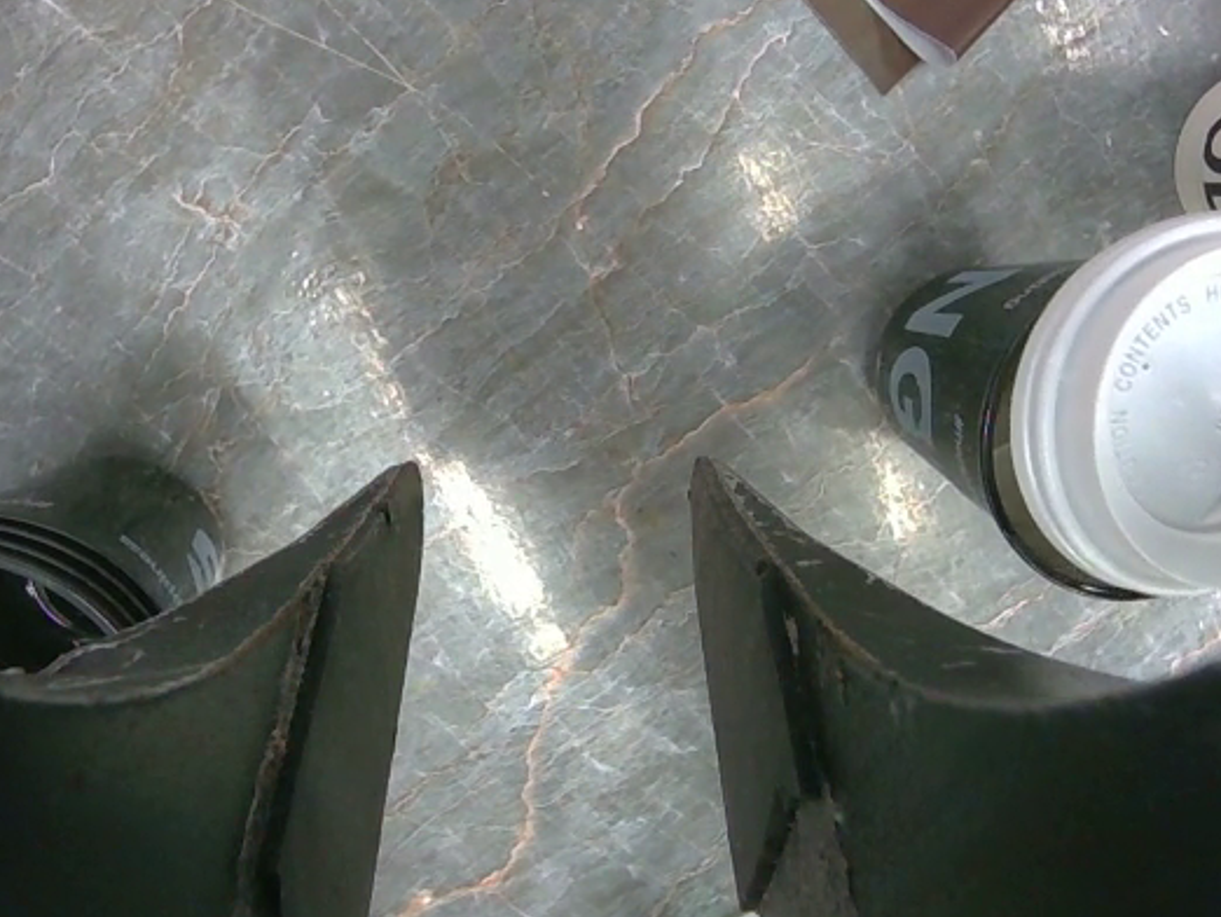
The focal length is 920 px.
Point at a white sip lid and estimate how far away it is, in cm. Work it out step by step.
Position in the image: (1156, 384)
Opposite edges: (1155, 225), (1155, 595)
Apparent size = 595 − 225 = 370 px
Real size ≈ 8.5 cm
Depth = focal length × real size / apparent size = 920 × 8.5 / 370 = 21.1 cm
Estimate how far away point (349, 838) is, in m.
0.098
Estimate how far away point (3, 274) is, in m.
0.272
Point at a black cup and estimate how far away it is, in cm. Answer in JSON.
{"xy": [955, 340], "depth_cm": 24.2}
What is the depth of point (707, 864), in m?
0.337
